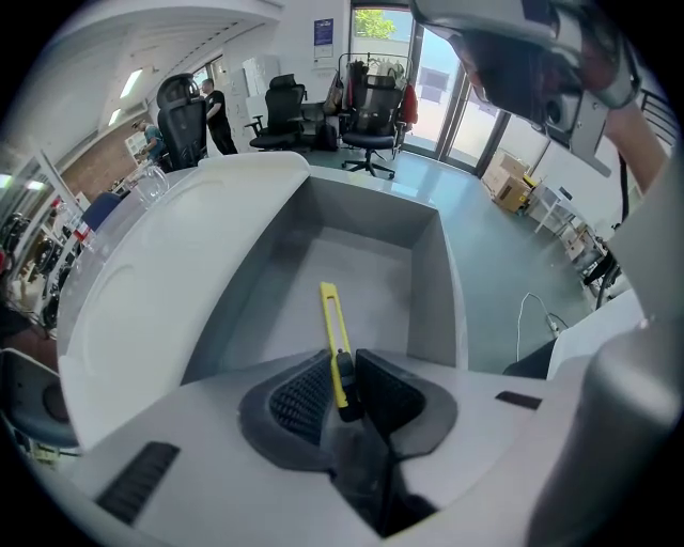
> Can you tell how far the box floor at (353, 268) is from the camera? Measure in mm. Digits only.
150
> Can you tell how far the point at (231, 245) is from the camera? Measure in mm. Digits only.
72
> Can you tell how far the yellow utility knife at (329, 315) is from the camera? Measure in mm. Digits only.
123
> Can you tell how far the point at (384, 341) is from the camera? Measure in mm. Digits only.
117
> Can you tell how far the point at (420, 314) is from the camera? Measure in mm. Digits only.
114
> Can you tell how far the point at (375, 330) is from the camera? Measure in mm. Digits only.
121
